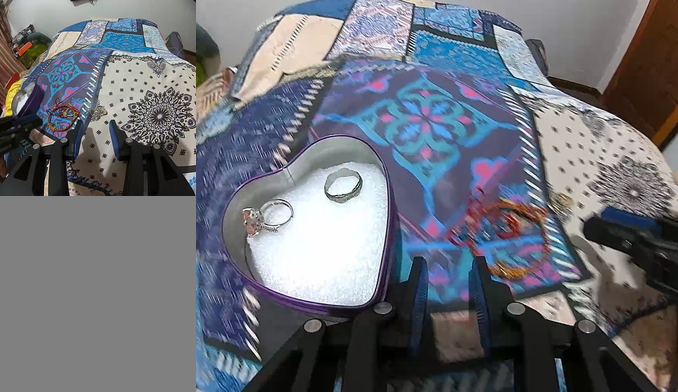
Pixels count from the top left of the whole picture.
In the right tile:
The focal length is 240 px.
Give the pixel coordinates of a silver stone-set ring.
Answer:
[267, 216]

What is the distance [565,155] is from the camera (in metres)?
0.208

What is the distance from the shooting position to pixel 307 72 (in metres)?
0.214

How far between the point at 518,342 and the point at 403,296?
4.5 cm

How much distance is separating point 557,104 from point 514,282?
0.745 feet

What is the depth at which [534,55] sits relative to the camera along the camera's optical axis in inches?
46.83

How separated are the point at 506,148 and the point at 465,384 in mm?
174

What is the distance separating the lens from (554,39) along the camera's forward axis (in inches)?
49.49

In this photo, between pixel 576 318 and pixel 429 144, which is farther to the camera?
pixel 429 144

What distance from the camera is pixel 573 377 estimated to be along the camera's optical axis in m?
0.046

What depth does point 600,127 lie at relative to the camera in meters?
0.242

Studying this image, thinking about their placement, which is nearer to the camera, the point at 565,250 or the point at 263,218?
the point at 263,218

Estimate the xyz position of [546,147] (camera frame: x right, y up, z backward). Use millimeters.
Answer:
(103, 48, -203)

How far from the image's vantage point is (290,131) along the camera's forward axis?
159mm

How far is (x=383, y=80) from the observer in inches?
8.01

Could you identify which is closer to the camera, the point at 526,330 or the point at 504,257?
the point at 526,330

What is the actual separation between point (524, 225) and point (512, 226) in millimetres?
10

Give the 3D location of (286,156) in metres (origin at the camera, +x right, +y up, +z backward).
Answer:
(-0.112, 0.030, -0.146)

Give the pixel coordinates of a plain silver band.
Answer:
[344,186]
